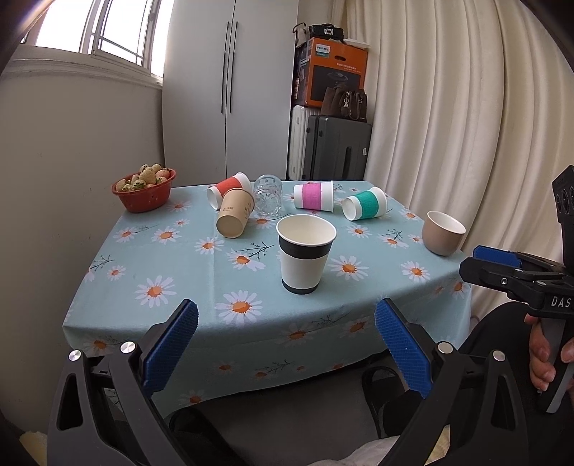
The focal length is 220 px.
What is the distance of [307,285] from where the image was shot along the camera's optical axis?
292 millimetres

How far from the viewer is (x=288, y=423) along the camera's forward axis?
0.435m

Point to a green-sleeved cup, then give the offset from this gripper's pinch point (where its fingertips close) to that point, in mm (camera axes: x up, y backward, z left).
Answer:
[364, 203], offset (117, -341, -170)

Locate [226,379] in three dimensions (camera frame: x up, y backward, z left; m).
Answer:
(-0.244, -0.323, 0.108)

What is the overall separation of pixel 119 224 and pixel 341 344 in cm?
55.1

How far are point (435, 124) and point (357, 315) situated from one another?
1036 millimetres

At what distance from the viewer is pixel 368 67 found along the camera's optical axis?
115.7 centimetres

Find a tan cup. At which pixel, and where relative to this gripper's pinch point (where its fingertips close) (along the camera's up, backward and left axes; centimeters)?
(235, 217), offset (7.3, -24.7, 9.2)

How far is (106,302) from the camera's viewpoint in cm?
23.8

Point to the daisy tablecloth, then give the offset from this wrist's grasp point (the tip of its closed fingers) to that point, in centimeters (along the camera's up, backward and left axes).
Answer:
(178, 258), offset (0.4, -21.4, 18.6)

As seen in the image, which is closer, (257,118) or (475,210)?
(475,210)

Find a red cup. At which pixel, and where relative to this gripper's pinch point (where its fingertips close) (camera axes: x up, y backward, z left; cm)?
[223,184], offset (16.2, -35.6, 15.0)

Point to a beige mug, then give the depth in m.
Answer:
(442,233), 0.365 m

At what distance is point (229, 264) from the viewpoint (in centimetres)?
34.5

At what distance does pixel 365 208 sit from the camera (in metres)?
0.473

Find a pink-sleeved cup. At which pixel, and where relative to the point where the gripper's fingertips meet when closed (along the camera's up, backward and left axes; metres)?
(313, 195), offset (0.135, -0.365, -0.057)

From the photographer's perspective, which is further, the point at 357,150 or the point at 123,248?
the point at 357,150

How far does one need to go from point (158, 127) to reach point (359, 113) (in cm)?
144.3

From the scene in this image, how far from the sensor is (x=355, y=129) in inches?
48.88

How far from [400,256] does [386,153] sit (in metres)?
1.083

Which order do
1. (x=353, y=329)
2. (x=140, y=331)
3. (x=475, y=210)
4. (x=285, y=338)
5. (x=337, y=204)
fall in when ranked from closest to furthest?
(x=140, y=331) → (x=285, y=338) → (x=353, y=329) → (x=337, y=204) → (x=475, y=210)

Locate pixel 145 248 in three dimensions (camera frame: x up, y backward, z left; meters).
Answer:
(-0.016, -0.357, 0.271)

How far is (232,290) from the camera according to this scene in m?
0.297
